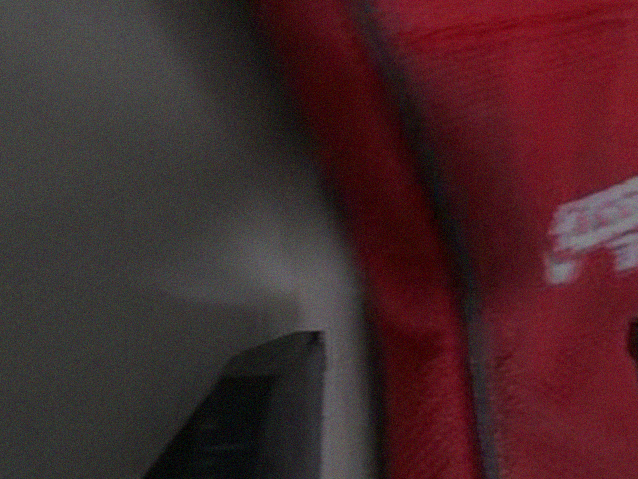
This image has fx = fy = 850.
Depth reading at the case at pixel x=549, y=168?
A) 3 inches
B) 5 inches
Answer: B)
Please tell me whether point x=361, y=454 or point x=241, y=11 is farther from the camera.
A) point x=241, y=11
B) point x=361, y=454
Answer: B)
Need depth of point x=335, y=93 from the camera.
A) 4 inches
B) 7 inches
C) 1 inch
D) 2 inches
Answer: A)
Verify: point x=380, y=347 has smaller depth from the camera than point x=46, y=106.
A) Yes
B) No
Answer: B)
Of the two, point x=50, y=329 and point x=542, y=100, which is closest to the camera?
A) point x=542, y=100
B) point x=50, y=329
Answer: B)
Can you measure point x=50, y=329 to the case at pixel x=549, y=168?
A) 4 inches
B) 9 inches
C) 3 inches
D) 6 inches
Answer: C)
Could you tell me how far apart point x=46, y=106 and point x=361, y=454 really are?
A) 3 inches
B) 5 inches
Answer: A)
